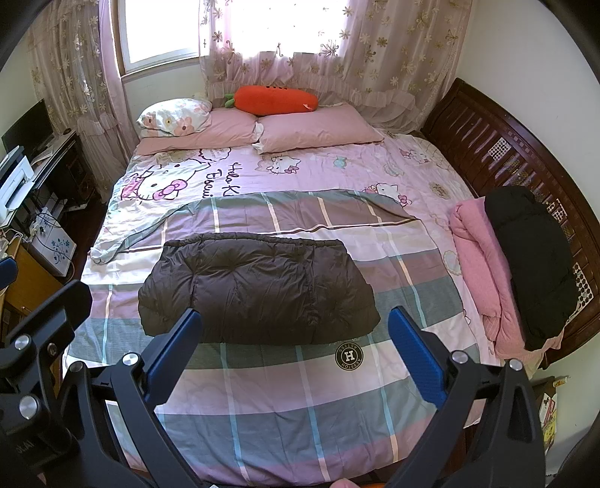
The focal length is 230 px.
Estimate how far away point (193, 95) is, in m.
1.116
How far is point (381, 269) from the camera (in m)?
0.744
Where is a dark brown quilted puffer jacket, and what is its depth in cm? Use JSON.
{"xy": [255, 285], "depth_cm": 52.8}
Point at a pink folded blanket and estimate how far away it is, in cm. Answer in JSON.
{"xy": [476, 270], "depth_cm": 69.2}
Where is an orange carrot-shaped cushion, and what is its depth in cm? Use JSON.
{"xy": [278, 100], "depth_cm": 112.9}
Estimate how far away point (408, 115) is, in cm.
131.2
